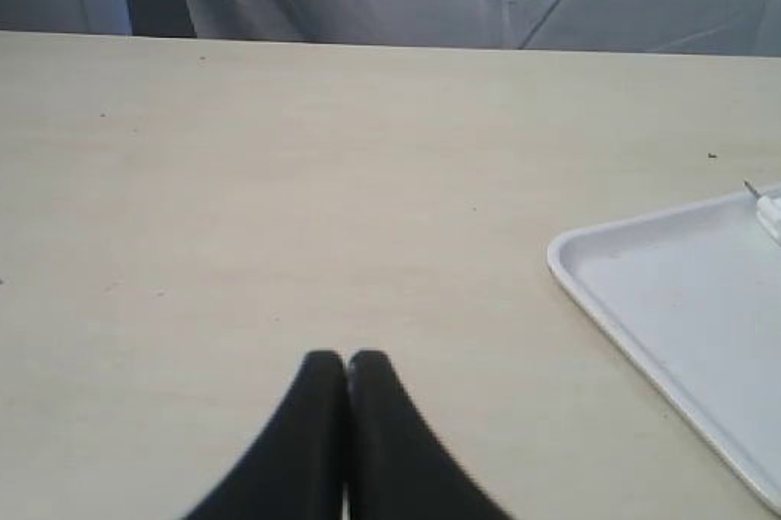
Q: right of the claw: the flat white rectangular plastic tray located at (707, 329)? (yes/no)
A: yes
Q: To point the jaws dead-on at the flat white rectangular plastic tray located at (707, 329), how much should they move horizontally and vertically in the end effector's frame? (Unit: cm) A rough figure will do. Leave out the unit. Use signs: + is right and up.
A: [18, -11]
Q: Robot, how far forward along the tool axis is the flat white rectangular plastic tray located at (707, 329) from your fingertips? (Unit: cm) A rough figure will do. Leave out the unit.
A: 22
